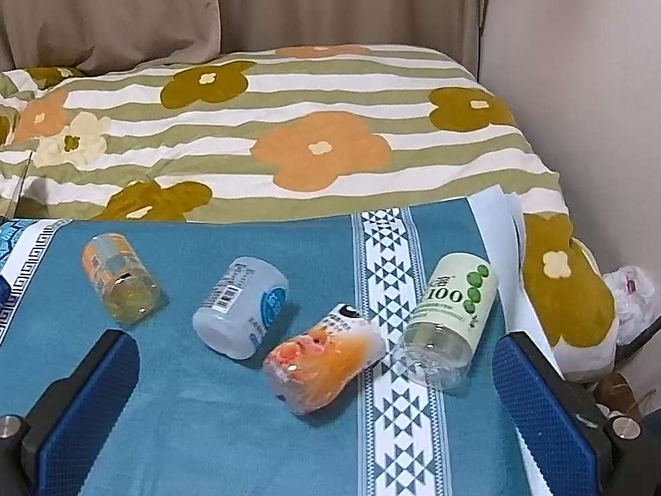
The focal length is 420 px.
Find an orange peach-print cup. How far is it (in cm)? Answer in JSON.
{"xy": [322, 358], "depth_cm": 29.6}
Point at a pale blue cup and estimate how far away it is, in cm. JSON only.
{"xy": [242, 315], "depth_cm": 32.9}
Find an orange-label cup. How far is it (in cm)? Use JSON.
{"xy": [118, 270], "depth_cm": 36.4}
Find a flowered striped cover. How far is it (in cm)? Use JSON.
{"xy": [242, 132], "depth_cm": 95.2}
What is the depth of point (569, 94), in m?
0.861
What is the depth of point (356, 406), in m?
0.319
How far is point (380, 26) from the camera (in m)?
1.380
